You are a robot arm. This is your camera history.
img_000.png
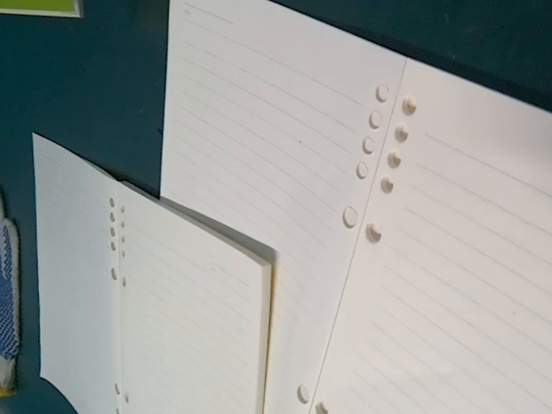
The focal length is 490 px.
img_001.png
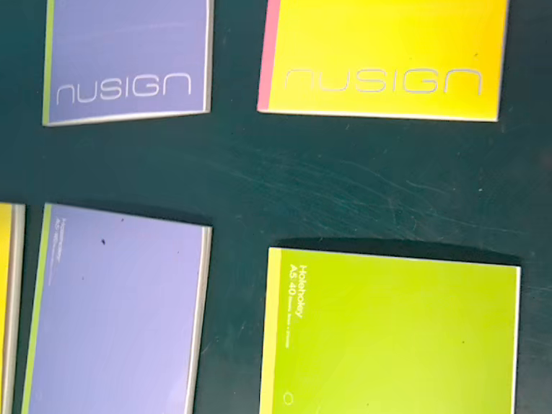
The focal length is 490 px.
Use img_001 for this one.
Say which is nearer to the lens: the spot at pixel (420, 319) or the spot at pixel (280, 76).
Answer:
The spot at pixel (420, 319).
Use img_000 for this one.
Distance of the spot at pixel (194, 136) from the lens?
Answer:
Approx. 274 mm.
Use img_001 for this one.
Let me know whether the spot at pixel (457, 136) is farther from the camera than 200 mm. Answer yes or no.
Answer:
Yes.
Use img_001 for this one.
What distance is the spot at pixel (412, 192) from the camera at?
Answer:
Approx. 264 mm.
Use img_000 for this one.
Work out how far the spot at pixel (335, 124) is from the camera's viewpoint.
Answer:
Approx. 196 mm.
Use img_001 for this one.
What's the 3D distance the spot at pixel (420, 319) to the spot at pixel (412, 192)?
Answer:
Approx. 66 mm.
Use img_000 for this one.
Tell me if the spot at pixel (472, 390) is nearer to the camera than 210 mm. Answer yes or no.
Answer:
Yes.
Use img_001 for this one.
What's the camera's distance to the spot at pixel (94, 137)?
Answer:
Approx. 400 mm.
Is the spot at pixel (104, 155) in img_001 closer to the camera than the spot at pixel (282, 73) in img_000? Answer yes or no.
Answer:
No.
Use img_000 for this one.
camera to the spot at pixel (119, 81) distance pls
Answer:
Approx. 330 mm.
